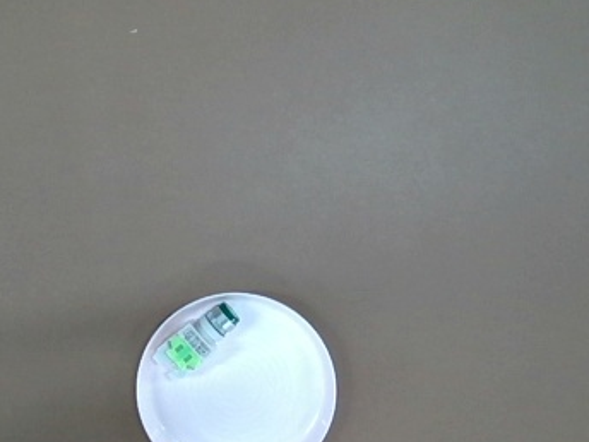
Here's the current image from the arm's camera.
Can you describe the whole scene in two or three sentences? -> A round white plate sits near the bottom of the view on a plain grayish-brown surface. A small device with a dark green end, a silvery collar and a bright green section lies on the left part of the plate. The rest of the surface is almost empty, apart from a tiny pale speck near the top left.
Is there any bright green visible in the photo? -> Yes, there is.
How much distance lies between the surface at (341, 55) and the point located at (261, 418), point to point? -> approx 34.1 cm
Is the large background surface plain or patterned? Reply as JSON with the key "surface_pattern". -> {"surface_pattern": "plain"}
